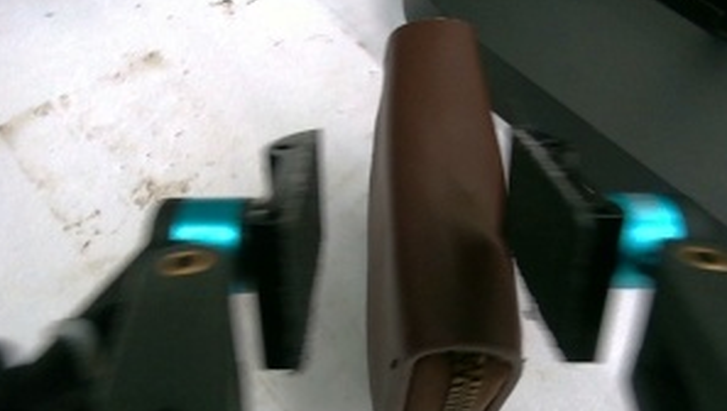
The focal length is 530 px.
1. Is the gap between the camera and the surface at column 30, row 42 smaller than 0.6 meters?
yes
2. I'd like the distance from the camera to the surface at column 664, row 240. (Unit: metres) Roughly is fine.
0.08 meters
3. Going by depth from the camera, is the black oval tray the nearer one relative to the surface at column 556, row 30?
black oval tray not visible
